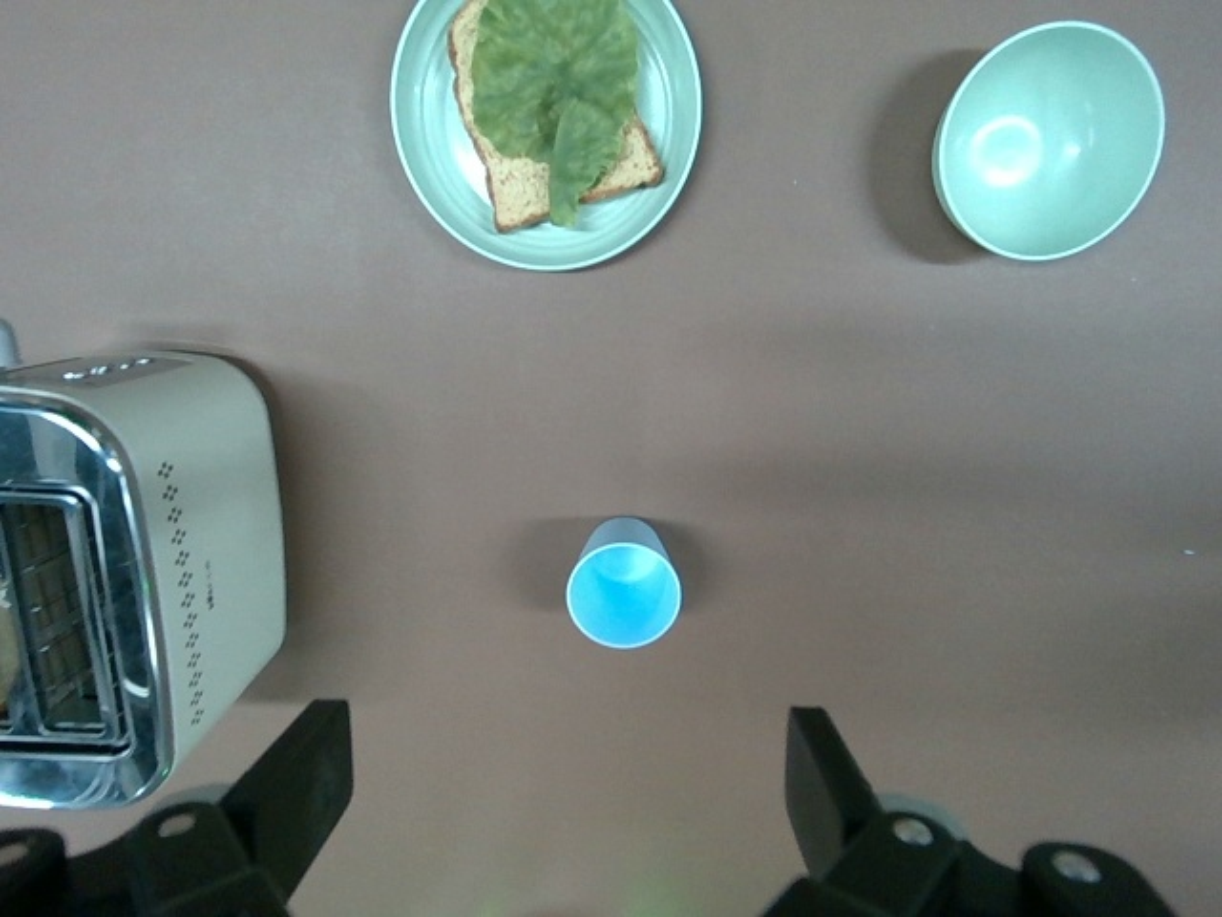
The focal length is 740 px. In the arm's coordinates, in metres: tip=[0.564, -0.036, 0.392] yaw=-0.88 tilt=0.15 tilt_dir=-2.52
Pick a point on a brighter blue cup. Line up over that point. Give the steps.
Brighter blue cup: pixel (625, 593)
Where the gripper would land: (607, 426)
Gap right in the picture ≈ 0.011 m
Gap up in the picture ≈ -0.127 m
Picture right, in the arm's axes = (cos(yaw), sin(yaw)) = (cos(-0.88), sin(-0.88)) = (0.637, -0.771)
Picture up, in the arm's axes = (-sin(yaw), cos(yaw)) = (0.771, 0.637)
Move = gap right × picture right + gap up × picture up = 0.011 × (0.637, -0.771) + (-0.127) × (0.771, 0.637) = (-0.091, -0.089) m
Target = tip + move = (0.564, -0.036) + (-0.091, -0.089) = (0.473, -0.125) m
Distance to move = √((-0.091)² + (-0.089)²) = 0.127 m
Lined up already (within 0.02 m)? 0.127 ≥ 0.02, so no
